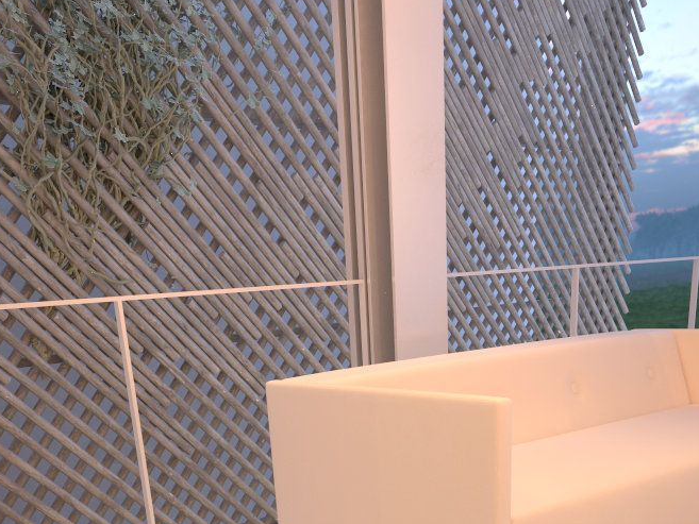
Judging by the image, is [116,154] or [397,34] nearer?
[397,34]

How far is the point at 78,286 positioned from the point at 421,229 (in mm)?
1581

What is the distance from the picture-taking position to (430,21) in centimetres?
203

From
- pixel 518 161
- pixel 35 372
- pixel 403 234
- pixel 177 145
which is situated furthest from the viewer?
pixel 518 161

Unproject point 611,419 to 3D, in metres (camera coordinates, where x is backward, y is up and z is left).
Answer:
(-1.73, -0.28, -0.51)

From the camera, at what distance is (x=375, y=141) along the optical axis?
2035mm

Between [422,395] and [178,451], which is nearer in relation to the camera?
[422,395]

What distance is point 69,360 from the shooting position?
3.11 metres

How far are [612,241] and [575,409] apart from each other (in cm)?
425

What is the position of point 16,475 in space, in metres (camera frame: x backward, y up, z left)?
(-4.33, -0.98, 1.66)

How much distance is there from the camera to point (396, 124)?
197 cm

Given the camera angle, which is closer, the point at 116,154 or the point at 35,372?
the point at 35,372

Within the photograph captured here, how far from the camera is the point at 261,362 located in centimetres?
528

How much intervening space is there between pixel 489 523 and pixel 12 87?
8.12 feet

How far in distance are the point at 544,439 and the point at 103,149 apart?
2.20 m

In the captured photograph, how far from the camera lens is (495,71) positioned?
483cm

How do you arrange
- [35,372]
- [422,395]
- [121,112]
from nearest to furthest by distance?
[422,395], [35,372], [121,112]

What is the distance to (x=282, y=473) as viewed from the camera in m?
1.41

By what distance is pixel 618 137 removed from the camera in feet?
18.9

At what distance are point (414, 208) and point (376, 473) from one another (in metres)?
0.85

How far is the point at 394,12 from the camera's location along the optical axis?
197 centimetres

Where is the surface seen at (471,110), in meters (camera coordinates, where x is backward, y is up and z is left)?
(-4.71, 0.64, -0.56)

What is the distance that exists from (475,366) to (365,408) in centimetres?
38
